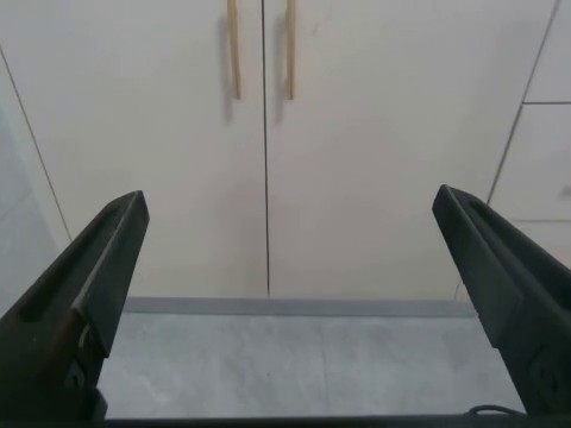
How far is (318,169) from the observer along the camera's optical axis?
0.65 metres

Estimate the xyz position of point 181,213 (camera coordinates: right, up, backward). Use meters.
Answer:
(-0.188, 0.001, -0.692)

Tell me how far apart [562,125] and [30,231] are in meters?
0.88

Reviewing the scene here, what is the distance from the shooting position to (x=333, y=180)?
0.66 metres

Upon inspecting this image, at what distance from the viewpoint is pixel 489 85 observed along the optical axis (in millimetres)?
574

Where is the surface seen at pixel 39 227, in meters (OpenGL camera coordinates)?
(-0.441, -0.024, -0.671)

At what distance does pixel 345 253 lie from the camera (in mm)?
747

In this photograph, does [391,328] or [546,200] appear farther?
[391,328]

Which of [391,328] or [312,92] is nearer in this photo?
[312,92]

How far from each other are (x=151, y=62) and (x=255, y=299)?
1.622ft

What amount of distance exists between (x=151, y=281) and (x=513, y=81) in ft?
2.35

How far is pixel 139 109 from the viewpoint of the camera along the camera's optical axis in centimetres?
58.6

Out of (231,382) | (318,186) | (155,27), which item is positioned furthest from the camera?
(231,382)

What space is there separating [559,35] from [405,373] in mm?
644

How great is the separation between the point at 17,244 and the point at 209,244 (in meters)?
0.33

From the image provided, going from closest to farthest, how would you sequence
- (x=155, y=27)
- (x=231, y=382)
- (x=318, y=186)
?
(x=155, y=27)
(x=318, y=186)
(x=231, y=382)

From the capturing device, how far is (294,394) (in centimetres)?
76.9

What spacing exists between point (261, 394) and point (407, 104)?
599 millimetres

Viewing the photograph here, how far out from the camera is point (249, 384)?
30.79 inches

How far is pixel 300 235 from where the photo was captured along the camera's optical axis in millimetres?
723

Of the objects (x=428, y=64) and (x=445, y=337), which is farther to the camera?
(x=445, y=337)

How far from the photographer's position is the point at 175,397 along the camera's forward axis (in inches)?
29.77

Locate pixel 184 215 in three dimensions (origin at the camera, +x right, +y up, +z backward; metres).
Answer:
(-0.182, -0.003, -0.694)
